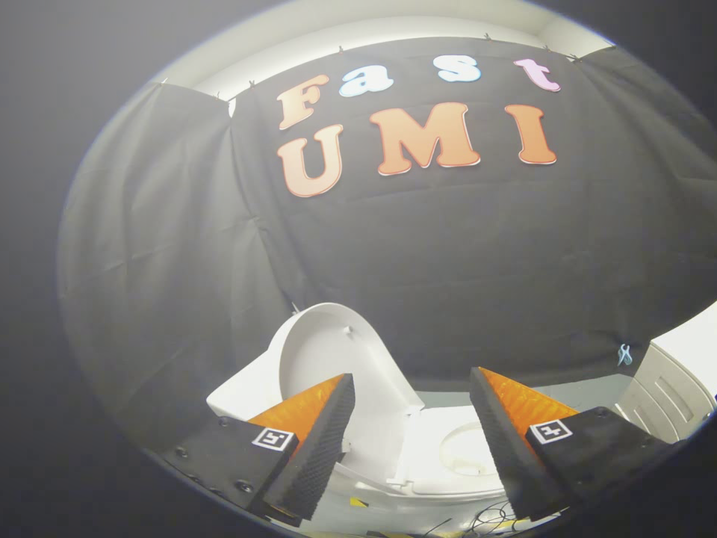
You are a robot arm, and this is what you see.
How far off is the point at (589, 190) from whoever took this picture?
58.9 centimeters
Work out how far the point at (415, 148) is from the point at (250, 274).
90.4 centimeters
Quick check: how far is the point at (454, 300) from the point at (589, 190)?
79.6 centimeters
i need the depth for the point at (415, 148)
80.6 centimeters
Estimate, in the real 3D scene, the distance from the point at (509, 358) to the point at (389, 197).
97.5 centimeters
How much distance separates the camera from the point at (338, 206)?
98.4 centimeters
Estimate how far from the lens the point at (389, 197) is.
89.4 centimeters
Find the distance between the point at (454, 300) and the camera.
91.9 centimeters
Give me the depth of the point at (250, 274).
103.0 centimeters
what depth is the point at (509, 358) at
90.0 centimeters
